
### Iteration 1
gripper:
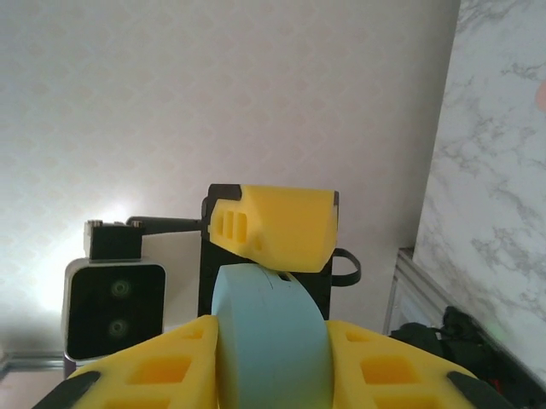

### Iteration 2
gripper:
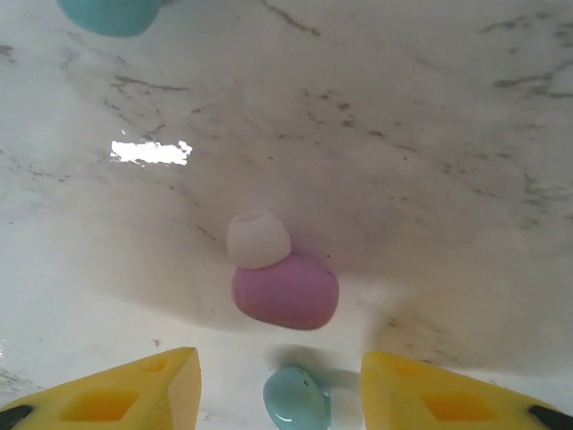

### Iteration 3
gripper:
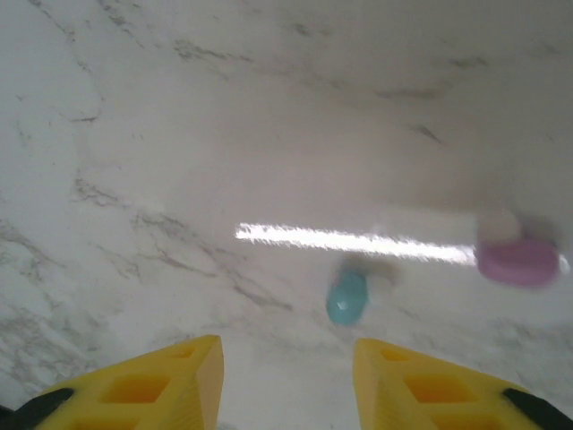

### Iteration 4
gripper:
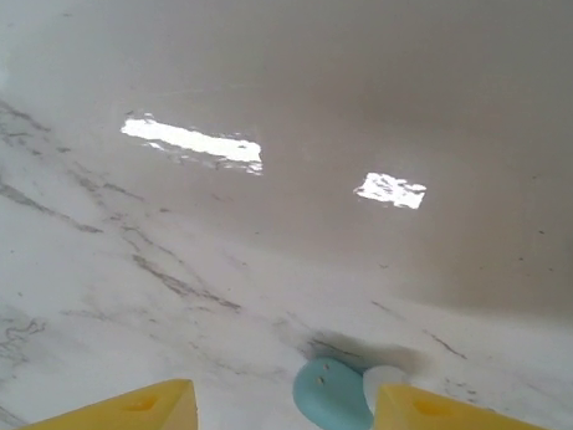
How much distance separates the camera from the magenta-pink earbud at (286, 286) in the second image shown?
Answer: The magenta-pink earbud at (286, 286) in the second image shown sits about 0.072 meters away.
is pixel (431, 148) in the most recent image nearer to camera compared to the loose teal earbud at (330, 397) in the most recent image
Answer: yes
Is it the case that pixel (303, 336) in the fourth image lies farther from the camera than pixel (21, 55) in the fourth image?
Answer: yes
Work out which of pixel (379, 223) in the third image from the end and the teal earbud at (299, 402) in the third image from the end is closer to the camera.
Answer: It's pixel (379, 223) in the third image from the end.
